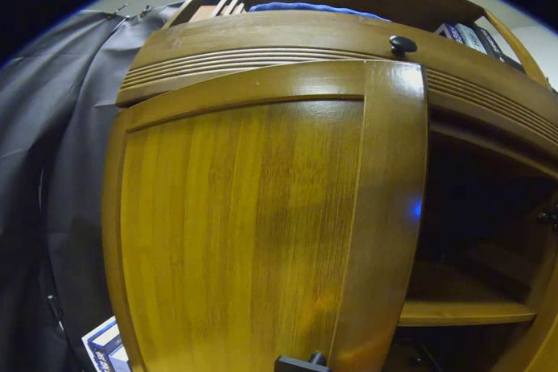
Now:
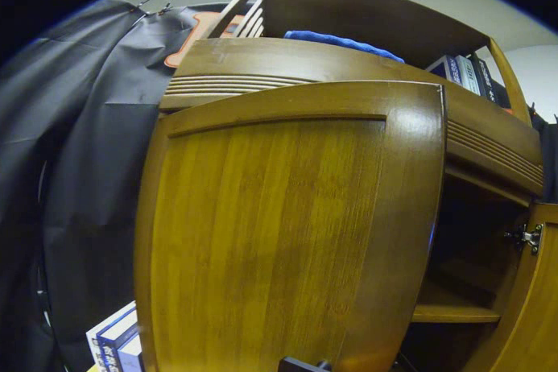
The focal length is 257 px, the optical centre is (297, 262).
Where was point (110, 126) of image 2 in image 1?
[101, 127]
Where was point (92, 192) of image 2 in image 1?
[90, 195]
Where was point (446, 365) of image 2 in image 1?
[473, 367]
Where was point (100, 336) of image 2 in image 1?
[92, 341]
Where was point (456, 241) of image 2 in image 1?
[485, 225]
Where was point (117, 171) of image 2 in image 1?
hidden
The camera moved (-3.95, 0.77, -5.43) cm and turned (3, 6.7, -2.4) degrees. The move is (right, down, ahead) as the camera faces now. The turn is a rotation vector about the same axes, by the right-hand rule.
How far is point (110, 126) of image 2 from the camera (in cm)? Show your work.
Match in image 1: (101, 127)
Lens distortion: too large to triangulate
Estimated depth ≈ 40.8 cm
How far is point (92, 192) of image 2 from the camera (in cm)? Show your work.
Match in image 1: (90, 195)
Lens distortion: too large to triangulate
Estimated depth ≈ 43.3 cm
